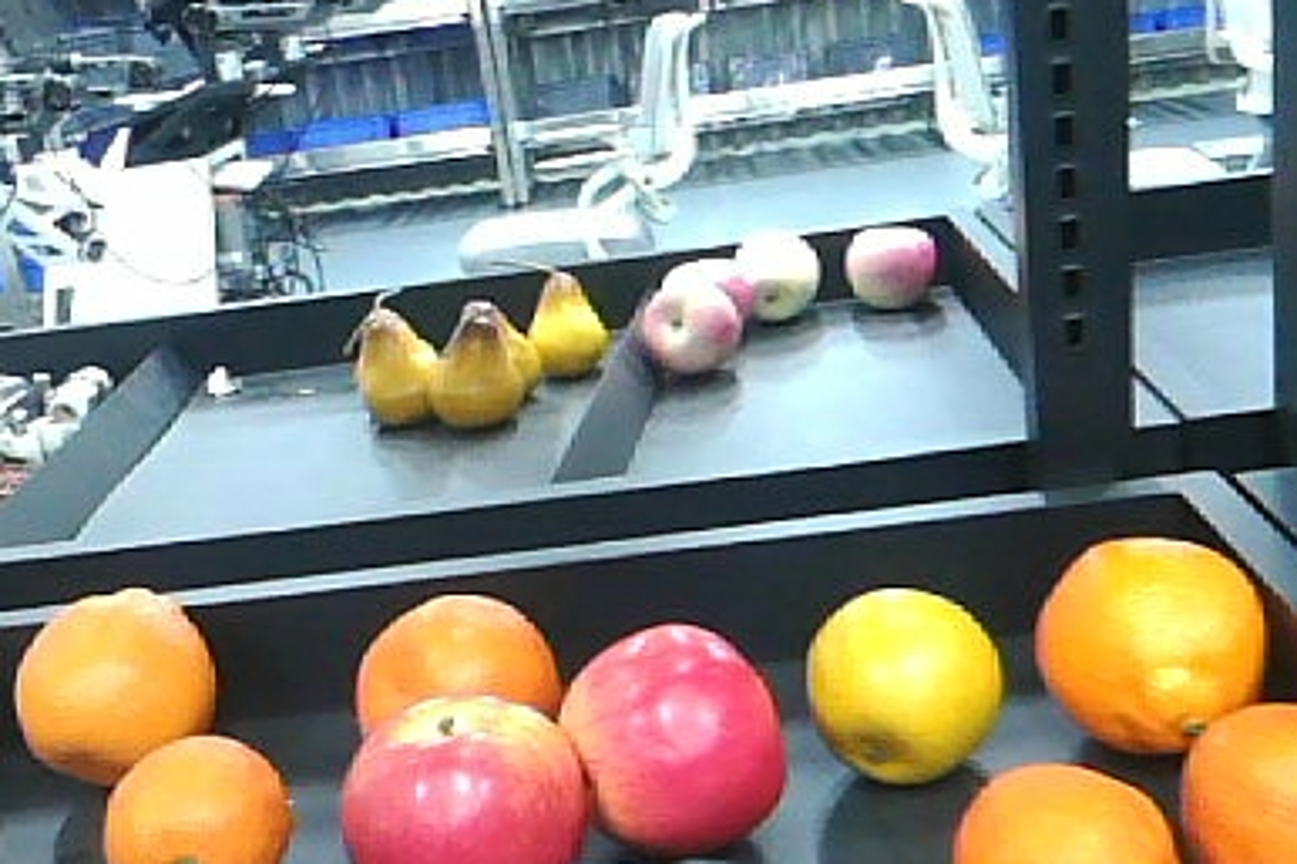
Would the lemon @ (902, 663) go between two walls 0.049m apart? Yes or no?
No.
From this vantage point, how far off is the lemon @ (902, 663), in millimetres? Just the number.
694
